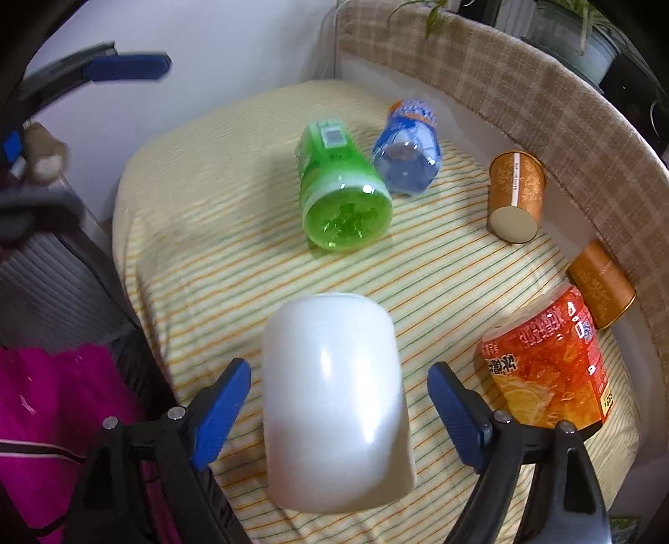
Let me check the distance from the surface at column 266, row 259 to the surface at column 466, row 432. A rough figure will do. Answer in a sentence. The Euclidean distance from the surface at column 266, row 259 to the surface at column 466, row 432 measures 17 cm.
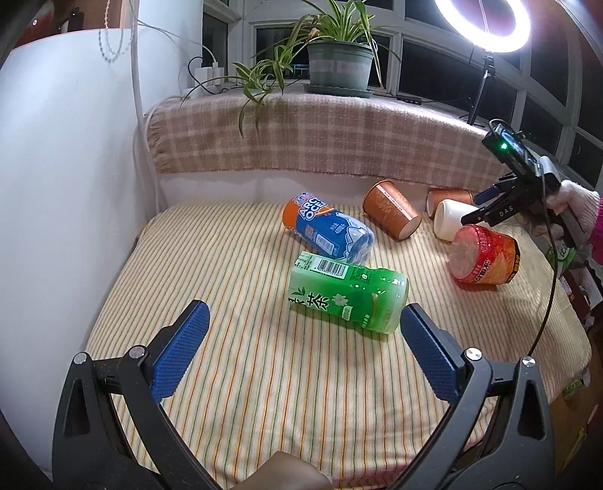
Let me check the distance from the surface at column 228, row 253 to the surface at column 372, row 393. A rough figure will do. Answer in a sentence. The Euclidean distance from the surface at column 228, row 253 to the surface at column 372, row 393 measures 25 cm.
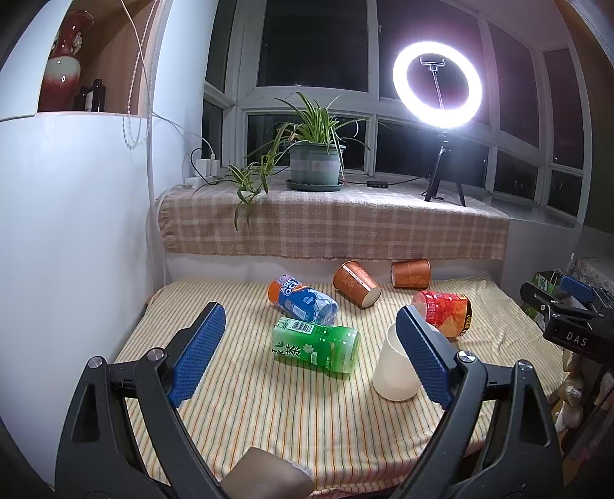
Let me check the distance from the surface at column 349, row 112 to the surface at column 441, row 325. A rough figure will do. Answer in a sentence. The Euclidean distance from the surface at column 349, row 112 to the surface at column 441, row 325 measures 108 cm.
